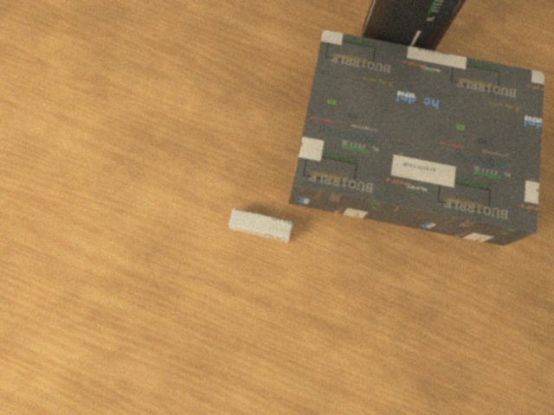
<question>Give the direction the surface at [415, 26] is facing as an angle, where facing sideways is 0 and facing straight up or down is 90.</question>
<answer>About 0 deg</answer>
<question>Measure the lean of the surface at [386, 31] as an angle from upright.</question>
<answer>About 0 deg</answer>
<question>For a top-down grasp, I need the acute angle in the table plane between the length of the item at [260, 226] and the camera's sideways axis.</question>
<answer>About 12 deg</answer>
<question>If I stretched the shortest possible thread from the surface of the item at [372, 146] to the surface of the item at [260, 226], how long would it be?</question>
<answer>About 0.8 inches</answer>
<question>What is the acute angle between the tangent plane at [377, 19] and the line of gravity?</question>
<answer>About 0 deg</answer>
